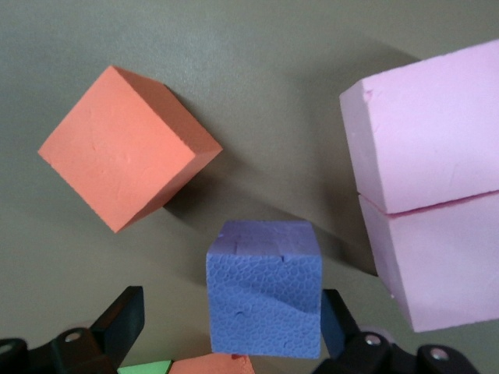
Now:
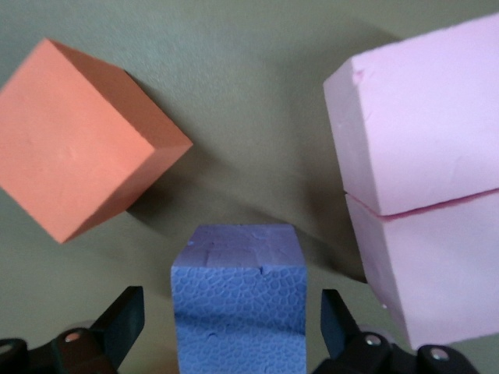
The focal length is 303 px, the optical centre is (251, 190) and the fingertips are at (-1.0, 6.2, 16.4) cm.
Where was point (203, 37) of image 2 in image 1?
[233, 56]
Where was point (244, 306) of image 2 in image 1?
[267, 289]
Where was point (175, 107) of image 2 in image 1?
[207, 116]
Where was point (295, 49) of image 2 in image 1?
[315, 65]
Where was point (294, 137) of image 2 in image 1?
[312, 143]
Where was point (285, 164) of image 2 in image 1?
[304, 167]
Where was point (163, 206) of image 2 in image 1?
[195, 203]
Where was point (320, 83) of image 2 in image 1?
[336, 96]
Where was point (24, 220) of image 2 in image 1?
[86, 213]
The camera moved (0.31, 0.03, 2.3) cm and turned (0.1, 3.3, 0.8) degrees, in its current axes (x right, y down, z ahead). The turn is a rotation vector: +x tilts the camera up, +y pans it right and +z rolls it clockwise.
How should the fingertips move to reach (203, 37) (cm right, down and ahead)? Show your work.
Same point in image 1: (233, 56)
Lens distortion: small
Without the rotation = (233, 56) rotated by (-0.1, -3.3, -0.8) degrees = (214, 56)
Disparity in y = 56 - 37 = 19 px
Pixels from centre = 56 - 190 = -134 px
Depth = (focal length · move down - pixels from centre · move ahead) / disparity = (303 · 0.03 - (-134) · 2.3) / 19 = (9.09 - (-308.2)) / 19 = 317.29 / 19 = 16.7 cm
Right of the camera = (x - centre x) · depth / focal length = (203 - 251) · 16.7 / 303 = -2.6 cm
Down from the camera = (y - centre y) · depth / focal length = (37 - 190) · 16.7 / 303 = -8.4 cm
Offset = (right, down, depth) - fingertips = (-2.6, -8.4, 16.7) - (-1.0, 6.2, 16.4) = (-1.6, -14.6, 0.3) cm
Between the fingers? no
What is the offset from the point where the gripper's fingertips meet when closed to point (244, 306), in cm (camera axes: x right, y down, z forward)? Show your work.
Same point in image 1: (267, 289)
Lens distortion: small
Without the rotation = (267, 289) rotated by (-0.1, -3.3, -0.8) degrees = (251, 289)
Disparity in y = 289 - 306 = -17 px
Pixels from centre = 289 - 190 = 99 px
Depth = (focal length · move down - pixels from centre · move ahead) / disparity = (303 · 0.03 - 99 · 2.3) / (-17) = (9.09 - 227.7) / (-17) = -218.61 / (-17) = 12.9 cm
Right of the camera = (x - centre x) · depth / focal length = (244 - 251) · 12.9 / 303 = -0.3 cm
Down from the camera = (y - centre y) · depth / focal length = (306 - 190) · 12.9 / 303 = 4.9 cm
Offset = (right, down, depth) - fingertips = (-0.3, 4.9, 12.9) - (-1.0, 6.2, 16.4) = (0.7, -1.3, -3.5) cm
Between the fingers? maybe
